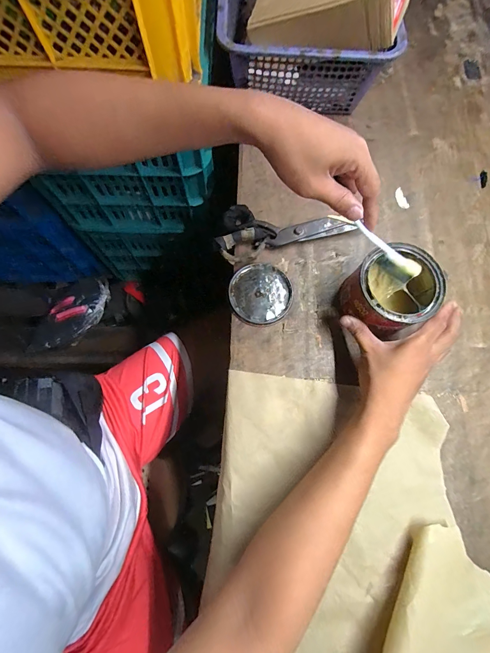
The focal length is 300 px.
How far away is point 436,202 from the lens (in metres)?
0.497

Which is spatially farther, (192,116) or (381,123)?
(381,123)

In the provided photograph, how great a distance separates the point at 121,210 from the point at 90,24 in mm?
324

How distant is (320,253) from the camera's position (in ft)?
1.541

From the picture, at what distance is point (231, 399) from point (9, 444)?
0.783 feet

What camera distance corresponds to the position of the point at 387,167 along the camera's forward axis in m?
0.506

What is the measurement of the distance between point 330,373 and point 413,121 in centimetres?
47.6

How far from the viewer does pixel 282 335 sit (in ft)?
1.435

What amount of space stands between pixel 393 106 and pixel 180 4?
0.392m

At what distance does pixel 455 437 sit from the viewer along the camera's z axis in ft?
1.330

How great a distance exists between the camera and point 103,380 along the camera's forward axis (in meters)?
0.561

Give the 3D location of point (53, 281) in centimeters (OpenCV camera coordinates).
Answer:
(-58.2, -13.7, 92.7)

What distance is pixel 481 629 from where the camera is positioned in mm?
345

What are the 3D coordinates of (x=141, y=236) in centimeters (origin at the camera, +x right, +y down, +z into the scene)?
(-24.6, -21.5, 72.4)

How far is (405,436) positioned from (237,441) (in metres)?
0.224

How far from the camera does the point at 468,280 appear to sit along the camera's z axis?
18.22 inches

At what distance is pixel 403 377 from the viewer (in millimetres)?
344

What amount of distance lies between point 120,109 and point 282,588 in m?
0.456

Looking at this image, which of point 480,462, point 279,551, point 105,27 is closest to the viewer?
point 279,551

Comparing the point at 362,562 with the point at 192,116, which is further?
the point at 362,562

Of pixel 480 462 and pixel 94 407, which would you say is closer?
pixel 480 462

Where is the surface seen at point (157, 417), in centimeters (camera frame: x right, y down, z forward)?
(-16.0, 16.8, 55.8)

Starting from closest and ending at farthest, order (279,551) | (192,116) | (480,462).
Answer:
1. (192,116)
2. (279,551)
3. (480,462)
